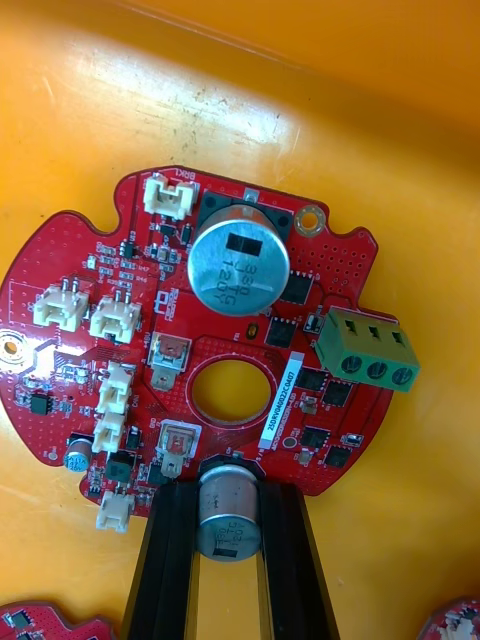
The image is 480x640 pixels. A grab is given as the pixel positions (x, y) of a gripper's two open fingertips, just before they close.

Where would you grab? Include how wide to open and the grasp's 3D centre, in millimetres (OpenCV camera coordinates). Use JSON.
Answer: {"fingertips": [[341, 406], [387, 272]], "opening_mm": 32, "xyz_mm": [28, 7, 83]}

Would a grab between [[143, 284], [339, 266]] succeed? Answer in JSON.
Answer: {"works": true}

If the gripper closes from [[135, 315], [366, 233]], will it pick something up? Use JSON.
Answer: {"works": true}

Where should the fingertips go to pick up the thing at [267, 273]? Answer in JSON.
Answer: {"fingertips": [[138, 244], [338, 266]]}

